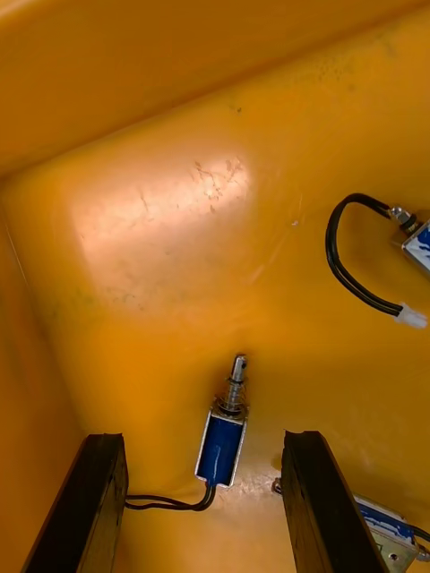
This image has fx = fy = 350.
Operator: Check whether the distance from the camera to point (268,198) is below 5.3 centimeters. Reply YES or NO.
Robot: NO.
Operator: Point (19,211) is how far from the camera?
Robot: The depth is 15.0 centimeters.
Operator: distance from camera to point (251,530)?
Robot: Looks like 15.3 centimeters.
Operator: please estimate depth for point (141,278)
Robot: Depth: 14.4 centimeters.
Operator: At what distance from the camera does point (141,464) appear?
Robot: I'd estimate 15.9 centimeters.
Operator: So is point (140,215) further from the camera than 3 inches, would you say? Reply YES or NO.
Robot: YES.
